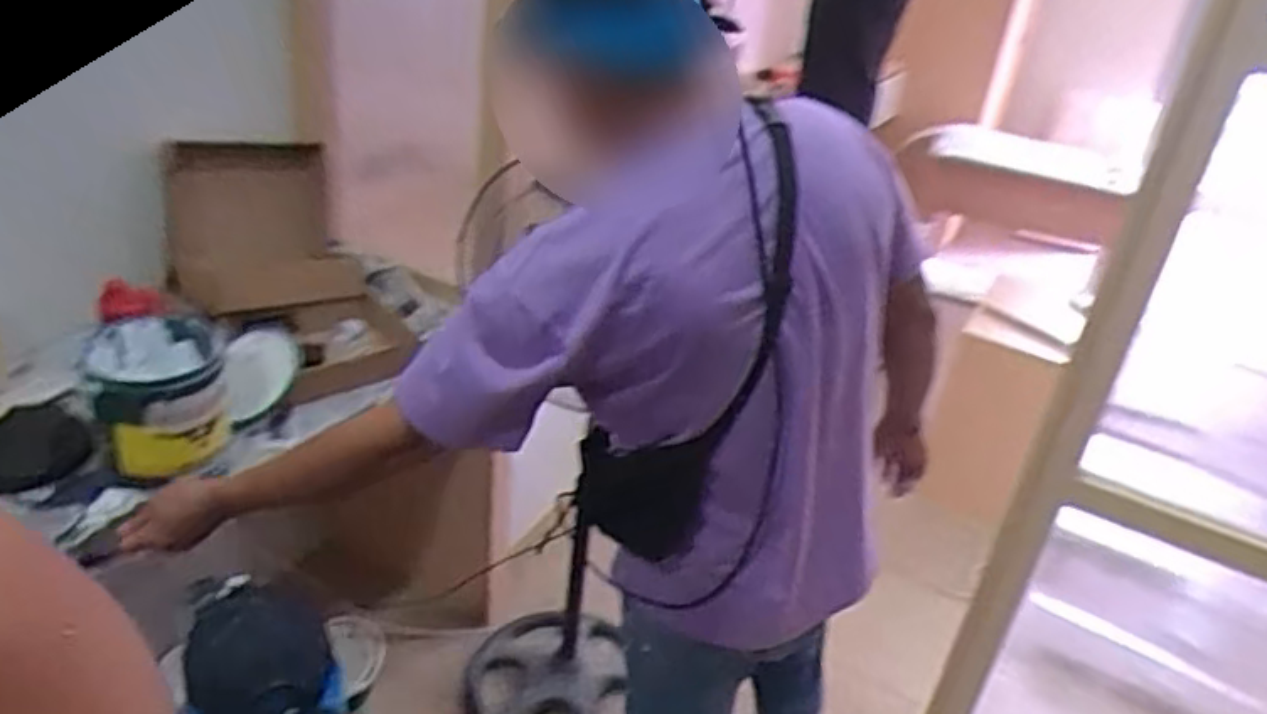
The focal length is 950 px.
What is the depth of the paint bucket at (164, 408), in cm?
131.4
